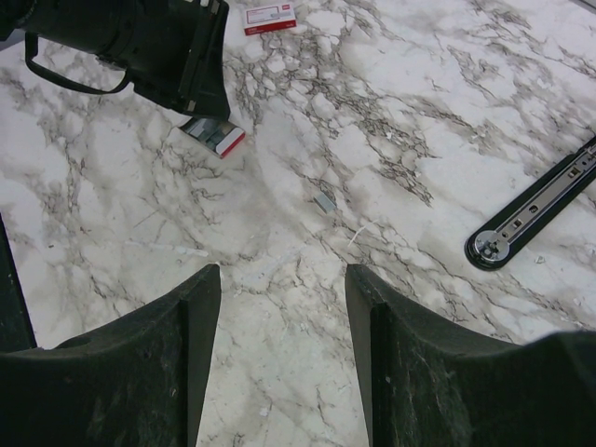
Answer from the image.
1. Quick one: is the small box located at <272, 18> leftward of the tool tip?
Yes.
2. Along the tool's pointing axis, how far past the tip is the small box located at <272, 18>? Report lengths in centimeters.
43.1
